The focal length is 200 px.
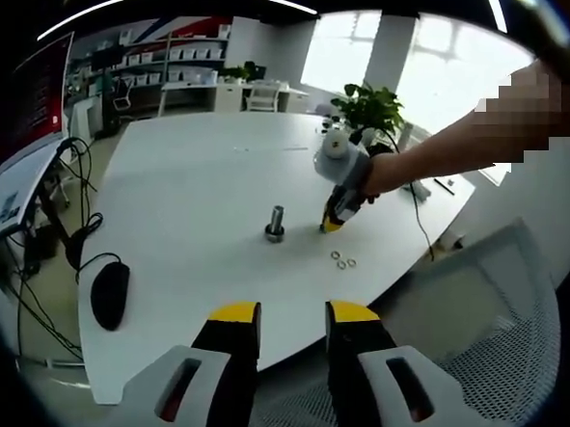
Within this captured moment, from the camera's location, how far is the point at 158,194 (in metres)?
0.417

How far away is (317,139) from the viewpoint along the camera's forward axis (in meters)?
0.917

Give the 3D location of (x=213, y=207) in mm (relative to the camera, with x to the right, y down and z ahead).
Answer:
(-153, -12, 421)

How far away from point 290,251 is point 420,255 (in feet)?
1.083

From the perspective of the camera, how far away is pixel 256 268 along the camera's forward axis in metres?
0.325

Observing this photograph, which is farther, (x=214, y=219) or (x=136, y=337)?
(x=214, y=219)

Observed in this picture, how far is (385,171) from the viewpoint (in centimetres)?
27.0

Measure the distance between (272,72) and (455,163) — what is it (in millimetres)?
6037

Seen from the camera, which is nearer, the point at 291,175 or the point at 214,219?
the point at 214,219

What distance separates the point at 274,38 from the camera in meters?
4.215

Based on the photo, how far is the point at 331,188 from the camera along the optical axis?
22.59 inches

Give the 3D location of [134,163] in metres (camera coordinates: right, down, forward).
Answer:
(-0.473, -0.156, 0.501)

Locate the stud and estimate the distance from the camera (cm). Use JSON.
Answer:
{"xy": [275, 224], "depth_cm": 36.1}

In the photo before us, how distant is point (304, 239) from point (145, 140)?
2.404 feet

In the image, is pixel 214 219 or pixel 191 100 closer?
pixel 214 219

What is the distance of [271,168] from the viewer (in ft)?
1.960

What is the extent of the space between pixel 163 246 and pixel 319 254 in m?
0.288

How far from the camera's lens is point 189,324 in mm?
228

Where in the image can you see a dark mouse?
[109, 295]
